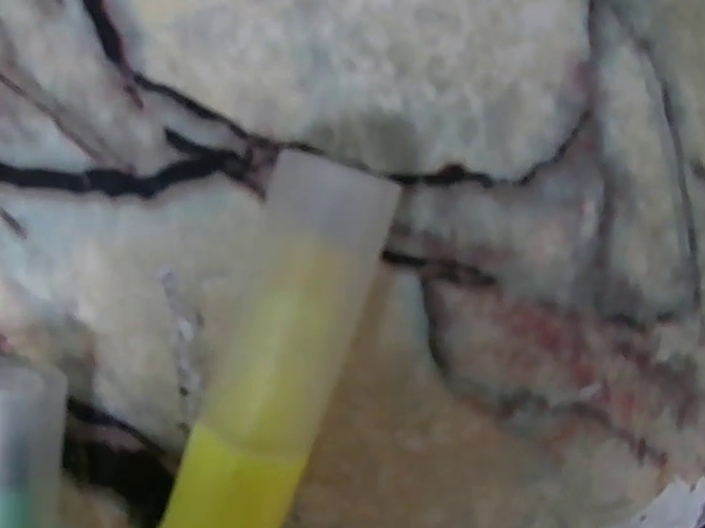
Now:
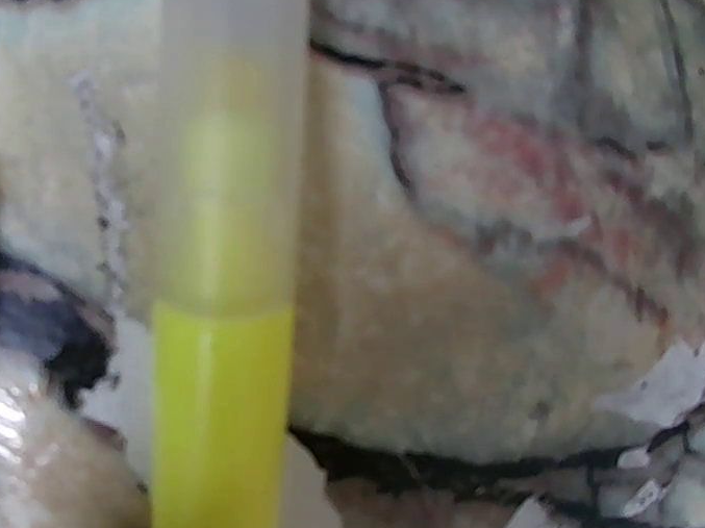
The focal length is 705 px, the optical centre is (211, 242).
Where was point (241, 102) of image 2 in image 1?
[303, 310]
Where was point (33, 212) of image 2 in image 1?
[123, 379]
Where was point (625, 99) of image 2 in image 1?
[639, 278]
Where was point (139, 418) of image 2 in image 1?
out of view
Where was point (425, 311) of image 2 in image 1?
[451, 465]
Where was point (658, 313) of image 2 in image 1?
[658, 458]
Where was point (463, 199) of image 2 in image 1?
[489, 374]
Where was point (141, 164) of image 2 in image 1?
[217, 345]
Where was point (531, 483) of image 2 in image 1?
out of view
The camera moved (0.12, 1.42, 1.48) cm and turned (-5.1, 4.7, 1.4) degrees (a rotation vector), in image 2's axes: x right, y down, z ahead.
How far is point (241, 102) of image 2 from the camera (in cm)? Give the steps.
Match in image 1: (303, 310)
Lens distortion: small
With the camera's turn undone = (303, 310) rotated by (5.1, -4.7, -1.4) degrees = (245, 245)
Shift in y = 245 - 102 = 143 px
Pixels from centre = 245 - 242 = 3 px
Depth = (focal length * move down - pixels from centre * move ahead) / shift = (705 * 1.42 - 3 * 1.48) / 143 = (1001.1 - 4.44) / 143 = 996.66 / 143 = 7.0 cm
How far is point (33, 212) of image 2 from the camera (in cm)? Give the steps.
Match in image 1: (123, 379)
Lens distortion: small
With the camera's turn undone = (123, 379) rotated by (5.1, -4.7, -1.4) degrees = (68, 319)
Shift in y = 319 - 212 = 107 px
Pixels from centre = 319 - 242 = 77 px
Depth = (focal length * move down - pixels from centre * move ahead) / shift = (705 * 1.42 - 77 * 1.48) / 107 = (1001.1 - 113.96) / 107 = 887.14 / 107 = 8.3 cm
